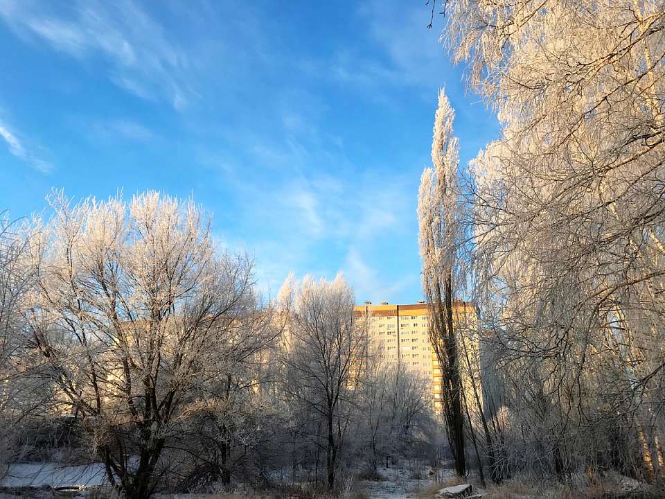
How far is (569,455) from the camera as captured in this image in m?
5.25

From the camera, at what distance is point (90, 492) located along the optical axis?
10.4 meters

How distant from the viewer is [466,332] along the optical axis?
564 cm

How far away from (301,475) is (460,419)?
7242mm

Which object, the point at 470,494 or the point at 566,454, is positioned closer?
the point at 566,454

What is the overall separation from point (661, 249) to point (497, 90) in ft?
6.69

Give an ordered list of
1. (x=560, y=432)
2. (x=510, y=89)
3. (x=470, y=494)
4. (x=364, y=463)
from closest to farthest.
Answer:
(x=510, y=89) < (x=560, y=432) < (x=470, y=494) < (x=364, y=463)

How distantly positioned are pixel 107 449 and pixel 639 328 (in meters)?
10.0

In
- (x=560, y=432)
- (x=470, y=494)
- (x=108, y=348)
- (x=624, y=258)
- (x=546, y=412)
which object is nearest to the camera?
(x=624, y=258)

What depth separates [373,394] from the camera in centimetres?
2606

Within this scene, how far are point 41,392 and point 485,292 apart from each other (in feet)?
28.2

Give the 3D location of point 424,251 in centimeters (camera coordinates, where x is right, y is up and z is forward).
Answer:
(328, -6, 1571)

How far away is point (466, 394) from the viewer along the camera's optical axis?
49.5ft

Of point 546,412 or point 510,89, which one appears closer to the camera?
point 510,89

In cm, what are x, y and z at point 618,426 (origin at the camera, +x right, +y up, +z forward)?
(285, -176, 442)

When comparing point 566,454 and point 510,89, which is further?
point 566,454

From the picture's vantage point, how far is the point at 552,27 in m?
3.97

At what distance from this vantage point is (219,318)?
451 inches

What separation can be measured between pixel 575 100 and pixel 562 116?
253 mm

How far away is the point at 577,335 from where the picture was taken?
354cm

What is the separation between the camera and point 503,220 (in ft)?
12.8

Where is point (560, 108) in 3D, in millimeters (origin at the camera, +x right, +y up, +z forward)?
(1854, 1145, 3602)

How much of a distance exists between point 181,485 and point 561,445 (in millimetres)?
11251
